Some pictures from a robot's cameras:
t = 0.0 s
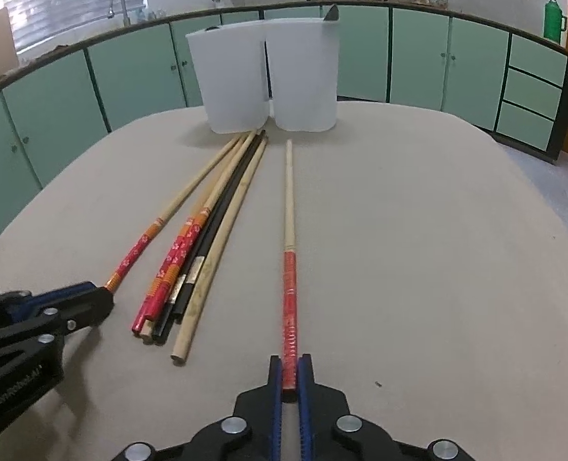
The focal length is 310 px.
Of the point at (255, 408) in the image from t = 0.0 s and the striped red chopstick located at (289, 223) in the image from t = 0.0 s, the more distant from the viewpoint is the striped red chopstick located at (289, 223) in the image from t = 0.0 s.
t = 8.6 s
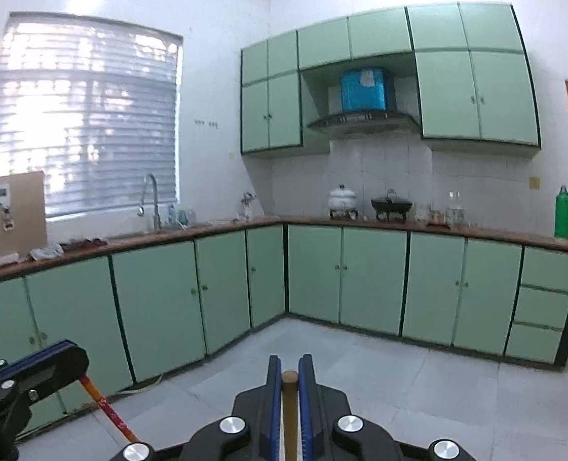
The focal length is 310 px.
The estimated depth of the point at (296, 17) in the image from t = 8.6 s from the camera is 2707 millimeters.
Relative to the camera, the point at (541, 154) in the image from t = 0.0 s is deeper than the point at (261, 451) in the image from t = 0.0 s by 1382 millimeters.
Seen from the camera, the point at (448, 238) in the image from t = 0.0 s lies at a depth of 179 millimeters.
